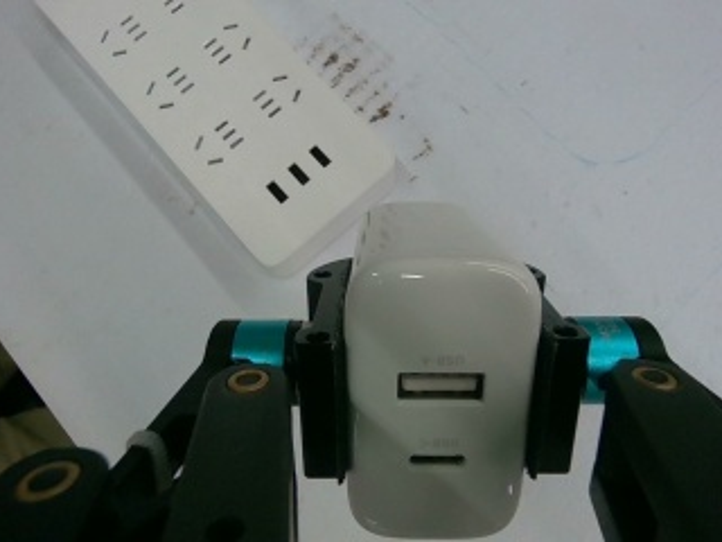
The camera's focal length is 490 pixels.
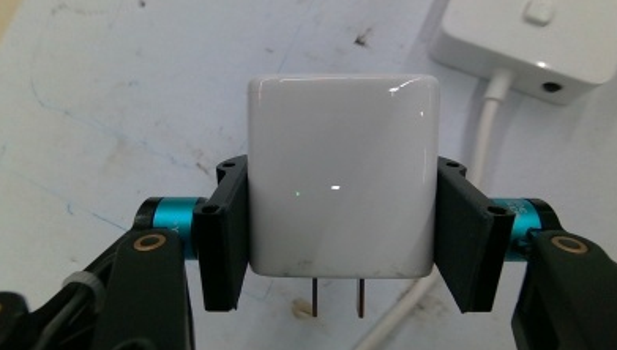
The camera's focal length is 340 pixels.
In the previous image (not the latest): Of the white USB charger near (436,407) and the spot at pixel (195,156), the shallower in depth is the white USB charger near (436,407).
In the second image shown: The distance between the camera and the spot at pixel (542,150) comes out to 19.1 centimetres.
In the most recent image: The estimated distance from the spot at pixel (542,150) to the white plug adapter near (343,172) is 16.0 centimetres.
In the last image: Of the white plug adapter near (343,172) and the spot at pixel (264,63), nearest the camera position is the white plug adapter near (343,172).
